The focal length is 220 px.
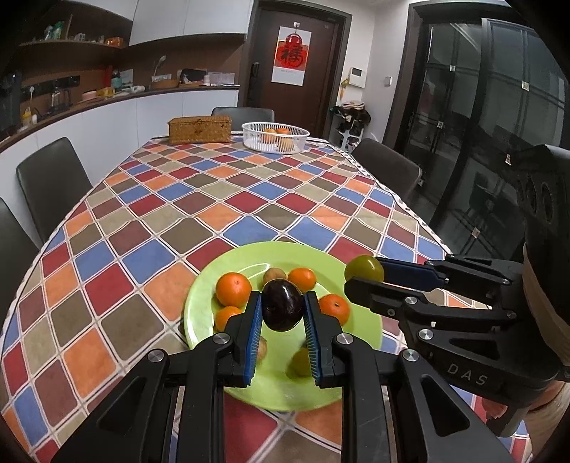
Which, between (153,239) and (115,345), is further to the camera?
(153,239)

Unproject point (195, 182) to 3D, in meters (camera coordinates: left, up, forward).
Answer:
(0.205, 0.140, 0.476)

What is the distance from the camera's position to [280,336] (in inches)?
8.48

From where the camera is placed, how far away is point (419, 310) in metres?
0.09

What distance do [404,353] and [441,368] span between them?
2.2cm

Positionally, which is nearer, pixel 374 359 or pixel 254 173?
pixel 374 359

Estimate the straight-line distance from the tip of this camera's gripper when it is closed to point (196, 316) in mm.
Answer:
121

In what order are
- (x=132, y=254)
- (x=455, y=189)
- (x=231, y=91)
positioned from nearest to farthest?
1. (x=132, y=254)
2. (x=455, y=189)
3. (x=231, y=91)

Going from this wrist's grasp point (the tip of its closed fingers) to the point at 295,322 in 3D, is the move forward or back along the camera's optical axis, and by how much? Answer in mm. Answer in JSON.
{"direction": "back", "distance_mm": 18}

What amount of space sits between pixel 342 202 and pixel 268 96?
6.561 ft

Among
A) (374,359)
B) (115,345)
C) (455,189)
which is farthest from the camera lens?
(455,189)

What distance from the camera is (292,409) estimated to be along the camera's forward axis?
0.14 metres

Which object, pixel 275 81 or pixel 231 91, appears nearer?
pixel 231 91

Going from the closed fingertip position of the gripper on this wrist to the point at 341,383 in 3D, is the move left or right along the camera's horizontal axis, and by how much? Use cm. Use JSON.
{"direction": "right", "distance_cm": 2.2}

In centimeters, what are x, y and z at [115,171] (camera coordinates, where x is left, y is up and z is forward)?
(51.8, 21.8, 50.7)

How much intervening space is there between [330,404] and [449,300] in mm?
275

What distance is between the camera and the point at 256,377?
0.556 feet

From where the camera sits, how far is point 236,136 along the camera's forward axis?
876mm

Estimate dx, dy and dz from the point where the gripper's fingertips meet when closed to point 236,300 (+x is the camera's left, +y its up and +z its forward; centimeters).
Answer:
(4.8, -2.5, 8.6)

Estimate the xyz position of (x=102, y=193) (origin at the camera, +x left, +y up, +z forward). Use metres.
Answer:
(0.450, 0.120, 0.399)

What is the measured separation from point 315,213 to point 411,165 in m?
0.41

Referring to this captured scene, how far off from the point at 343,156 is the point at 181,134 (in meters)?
0.66

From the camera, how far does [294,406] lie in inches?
5.73

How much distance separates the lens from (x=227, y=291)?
216 millimetres

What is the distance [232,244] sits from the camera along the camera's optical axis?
323mm

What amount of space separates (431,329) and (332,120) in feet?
7.76

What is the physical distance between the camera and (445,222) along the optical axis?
1.18 metres
